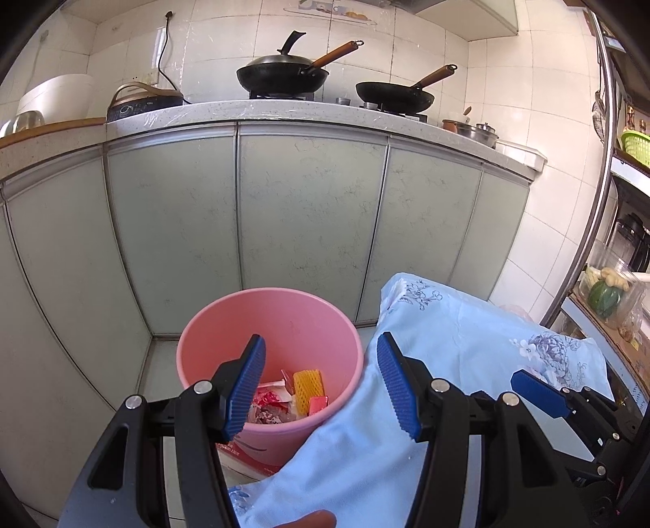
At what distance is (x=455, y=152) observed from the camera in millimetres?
642

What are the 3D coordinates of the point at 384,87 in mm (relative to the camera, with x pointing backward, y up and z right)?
(-672, 657, 212)

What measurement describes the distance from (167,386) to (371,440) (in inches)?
28.69

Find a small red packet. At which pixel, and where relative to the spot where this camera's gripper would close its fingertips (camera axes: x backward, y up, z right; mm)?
[318,403], offset (-157, -126, -6)

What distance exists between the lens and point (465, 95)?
1.010m

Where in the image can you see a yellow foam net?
[308, 384]

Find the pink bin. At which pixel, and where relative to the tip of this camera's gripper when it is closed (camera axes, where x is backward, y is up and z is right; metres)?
(211, 325), offset (-0.191, -0.035, -0.155)

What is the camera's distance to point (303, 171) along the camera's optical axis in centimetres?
59.3

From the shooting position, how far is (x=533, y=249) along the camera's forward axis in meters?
0.823

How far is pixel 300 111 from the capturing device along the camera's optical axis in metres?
0.493

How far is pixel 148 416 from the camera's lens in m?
0.060

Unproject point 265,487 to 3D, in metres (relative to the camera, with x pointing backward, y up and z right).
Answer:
(-0.157, -0.185, -0.051)

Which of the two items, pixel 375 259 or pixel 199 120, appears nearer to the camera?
pixel 199 120

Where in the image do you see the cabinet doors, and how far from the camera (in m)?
[309, 219], 0.670 m

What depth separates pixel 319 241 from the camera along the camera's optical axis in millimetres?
714

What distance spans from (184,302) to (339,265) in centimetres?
51.2

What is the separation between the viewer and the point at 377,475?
0.539 ft

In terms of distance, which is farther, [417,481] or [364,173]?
[364,173]

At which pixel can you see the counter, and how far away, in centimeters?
(284, 112), 48.7 centimeters

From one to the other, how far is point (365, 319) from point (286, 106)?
76.6 centimetres

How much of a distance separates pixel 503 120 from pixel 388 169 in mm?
882

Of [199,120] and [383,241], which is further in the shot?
[383,241]
